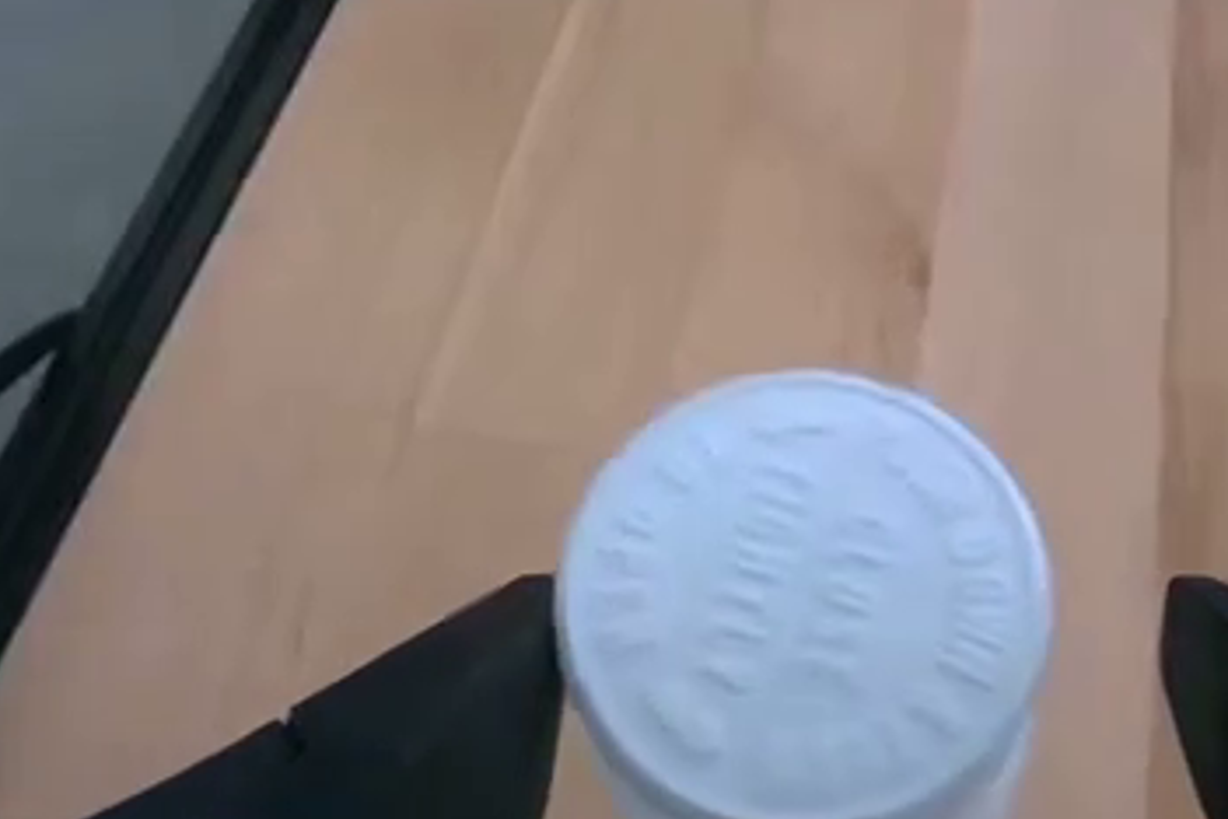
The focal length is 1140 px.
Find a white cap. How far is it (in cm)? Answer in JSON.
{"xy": [806, 589], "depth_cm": 10.0}
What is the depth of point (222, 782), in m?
0.065
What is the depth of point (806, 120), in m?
0.249
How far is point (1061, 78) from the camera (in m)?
0.253
